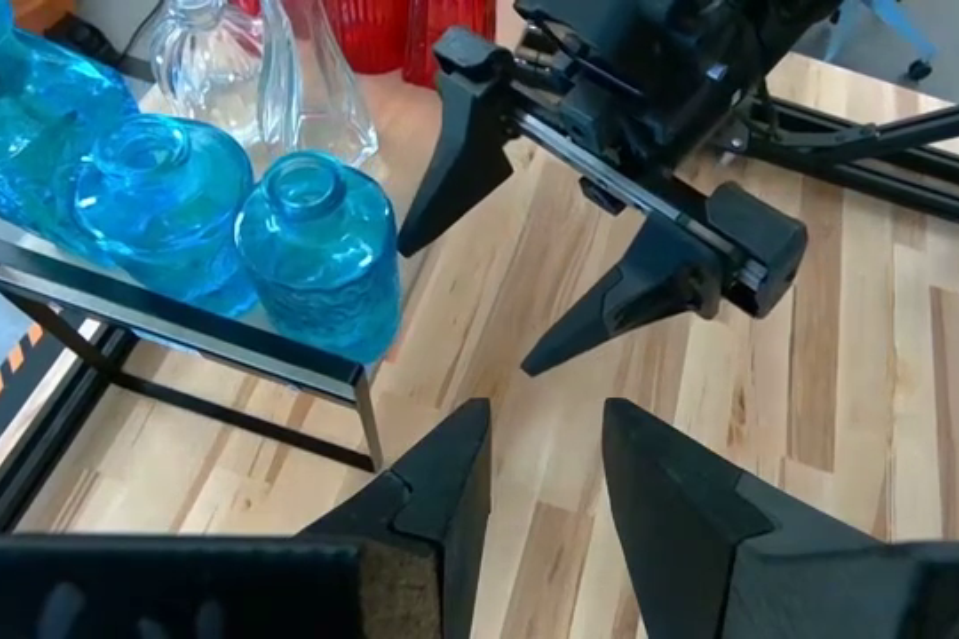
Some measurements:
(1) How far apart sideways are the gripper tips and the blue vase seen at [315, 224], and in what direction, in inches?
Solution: About 3.1 inches to the left.
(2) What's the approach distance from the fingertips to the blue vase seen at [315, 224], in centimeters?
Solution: About 11.2 centimeters along the axis.
